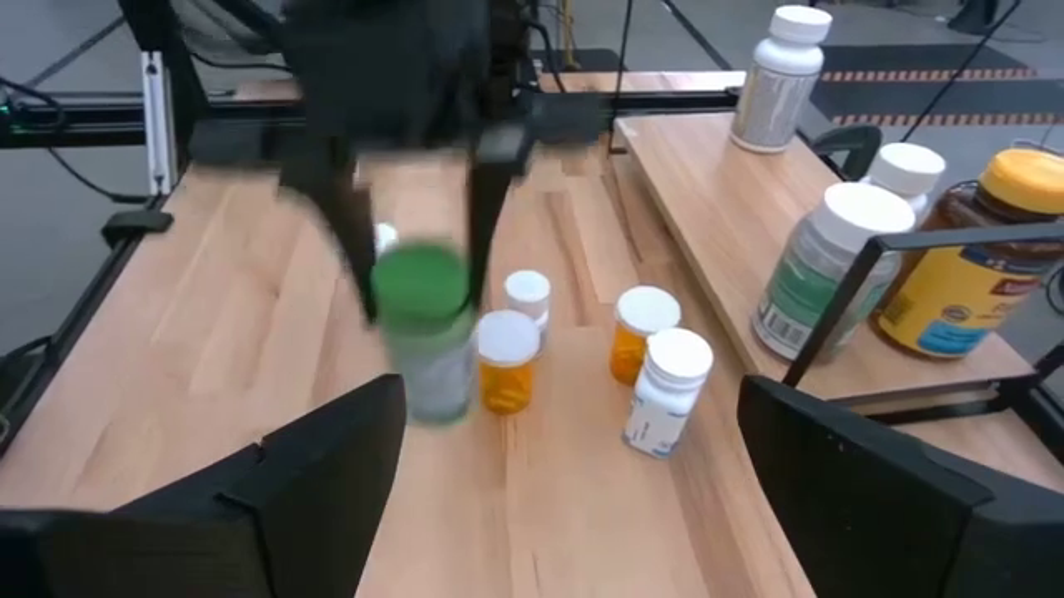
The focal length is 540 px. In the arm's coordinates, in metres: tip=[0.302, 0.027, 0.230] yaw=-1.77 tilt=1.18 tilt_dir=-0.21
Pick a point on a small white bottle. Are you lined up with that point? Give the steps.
Small white bottle: at (677, 364)
Going straight down, the gripper lands: below the image
Offset right in the image ≈ 0.081 m
Offset up in the image ≈ 0.144 m
Image right, in the arm's axes = (cos(yaw), sin(yaw)) = (cos(-1.77), sin(-1.77)) = (-0.198, -0.980)
Image up, in the arm's axes = (-sin(yaw), cos(yaw)) = (0.980, -0.198)
Move = offset right × image right + offset up × image up = 0.081 × (-0.198, -0.980) + 0.144 × (0.980, -0.198) = (0.125, -0.108) m
Goal = tip + move = (0.302, 0.027) + (0.125, -0.108) = (0.427, -0.081) m
Length of the move = √(0.125² + (-0.108)²) = 0.165 m
Lined up (within 0.02 m)? 0.165 ≥ 0.02, so no
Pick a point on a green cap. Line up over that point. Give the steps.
Green cap: at (419, 274)
Going straight down, the gripper lands: below the image
Offset right in the image ≈ -0.058 m
Offset up in the image ≈ 0.121 m
Image right, in the arm's axes = (cos(yaw), sin(yaw)) = (cos(-1.77), sin(-1.77)) = (-0.198, -0.980)
Image up, in the arm's axes = (-sin(yaw), cos(yaw)) = (0.980, -0.198)
Move = offset right × image right + offset up × image up = -0.058 × (-0.198, -0.980) + 0.121 × (0.980, -0.198) = (0.130, 0.033) m
Goal = tip + move = (0.302, 0.027) + (0.130, 0.033) = (0.432, 0.060) m
Length of the move = √(0.130² + 0.033²) = 0.134 m
Already lined up (within 0.02 m)? 0.134 ≥ 0.02, so no
